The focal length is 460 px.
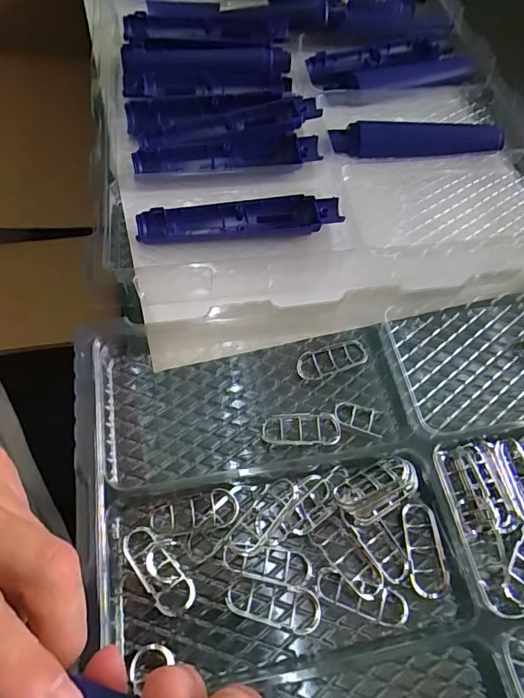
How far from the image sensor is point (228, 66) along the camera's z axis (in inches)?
18.31

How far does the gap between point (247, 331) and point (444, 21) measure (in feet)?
1.562

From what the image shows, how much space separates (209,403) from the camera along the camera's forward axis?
31.6cm

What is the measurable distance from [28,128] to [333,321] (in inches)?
26.11

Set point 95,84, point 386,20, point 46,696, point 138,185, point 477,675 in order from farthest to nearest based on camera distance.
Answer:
point 386,20
point 95,84
point 138,185
point 477,675
point 46,696

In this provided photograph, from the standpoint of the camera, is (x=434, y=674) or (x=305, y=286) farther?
(x=305, y=286)

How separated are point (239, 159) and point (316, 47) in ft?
0.662

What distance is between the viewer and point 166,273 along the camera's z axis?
0.356 m

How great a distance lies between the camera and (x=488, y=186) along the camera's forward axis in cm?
43.4

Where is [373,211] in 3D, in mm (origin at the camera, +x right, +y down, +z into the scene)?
(99, -122, 408)

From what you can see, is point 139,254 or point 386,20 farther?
point 386,20

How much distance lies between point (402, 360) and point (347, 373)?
0.044 metres

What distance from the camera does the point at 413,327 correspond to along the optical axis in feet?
1.165

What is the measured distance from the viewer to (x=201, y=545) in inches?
10.95

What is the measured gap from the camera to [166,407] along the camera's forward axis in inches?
12.36

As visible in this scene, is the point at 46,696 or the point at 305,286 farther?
the point at 305,286

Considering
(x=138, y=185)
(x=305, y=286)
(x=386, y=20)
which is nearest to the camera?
(x=305, y=286)

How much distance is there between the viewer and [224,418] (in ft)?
1.027

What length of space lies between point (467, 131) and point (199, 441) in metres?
0.398

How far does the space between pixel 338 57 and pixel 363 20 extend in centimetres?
6.3

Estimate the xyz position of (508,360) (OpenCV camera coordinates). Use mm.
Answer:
(187, 9, 349)

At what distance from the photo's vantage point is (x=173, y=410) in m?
0.313

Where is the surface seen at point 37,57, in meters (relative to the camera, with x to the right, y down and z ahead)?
(-0.314, -0.408, 0.644)
